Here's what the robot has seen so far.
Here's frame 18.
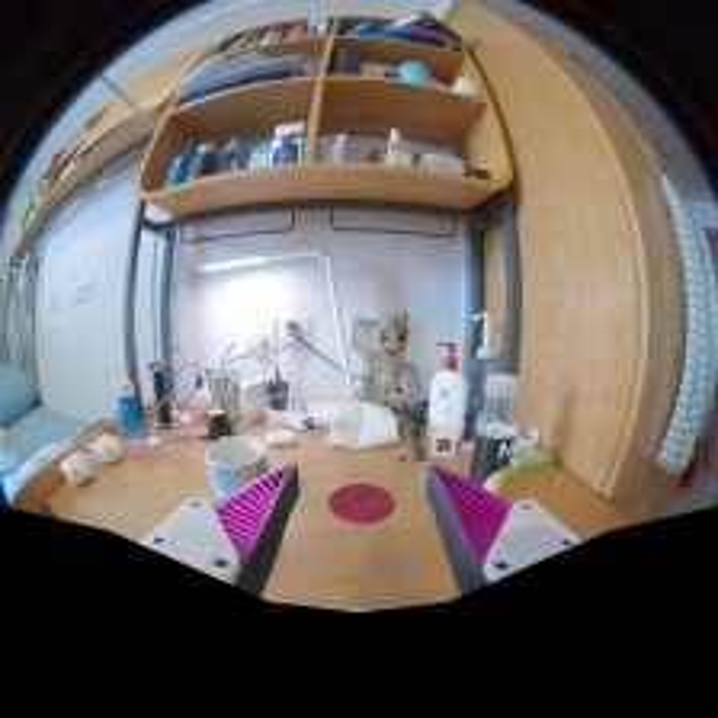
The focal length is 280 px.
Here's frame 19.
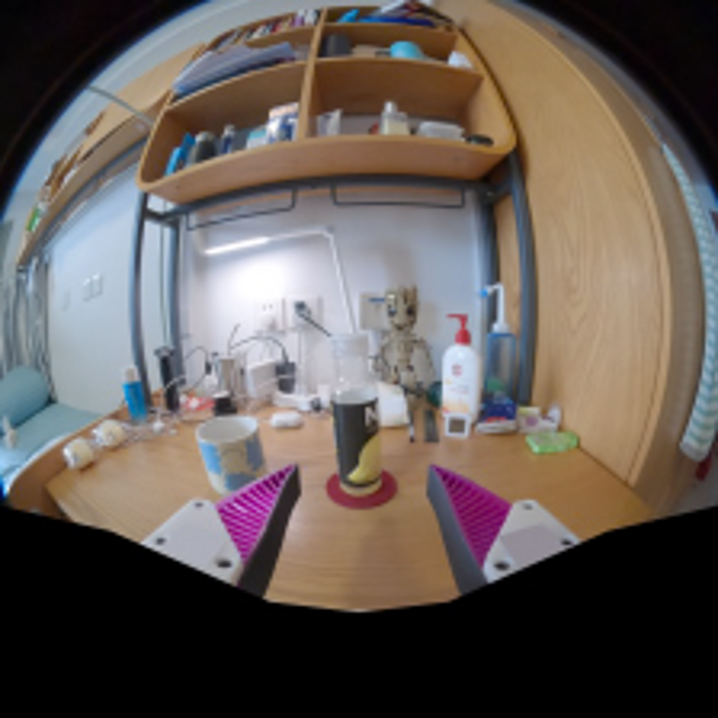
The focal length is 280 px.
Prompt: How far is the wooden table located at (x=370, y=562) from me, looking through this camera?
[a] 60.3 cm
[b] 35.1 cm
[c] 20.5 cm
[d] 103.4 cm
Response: [c]

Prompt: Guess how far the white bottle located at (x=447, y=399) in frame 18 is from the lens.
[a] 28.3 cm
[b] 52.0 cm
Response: [b]

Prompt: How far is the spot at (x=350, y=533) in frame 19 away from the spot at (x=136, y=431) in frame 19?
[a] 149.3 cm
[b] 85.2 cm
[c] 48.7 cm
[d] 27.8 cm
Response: [c]

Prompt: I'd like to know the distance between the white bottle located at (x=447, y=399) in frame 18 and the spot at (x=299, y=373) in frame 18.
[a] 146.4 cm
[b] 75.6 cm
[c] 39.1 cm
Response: [c]

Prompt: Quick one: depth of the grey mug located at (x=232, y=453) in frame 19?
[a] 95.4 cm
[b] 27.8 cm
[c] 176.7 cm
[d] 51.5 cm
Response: [b]

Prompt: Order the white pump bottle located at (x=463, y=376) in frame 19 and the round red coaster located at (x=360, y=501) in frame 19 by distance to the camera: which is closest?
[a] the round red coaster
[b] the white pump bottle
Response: [a]

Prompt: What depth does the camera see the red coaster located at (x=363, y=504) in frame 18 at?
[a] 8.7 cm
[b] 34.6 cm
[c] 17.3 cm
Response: [b]

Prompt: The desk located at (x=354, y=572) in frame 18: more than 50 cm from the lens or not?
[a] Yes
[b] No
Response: [b]

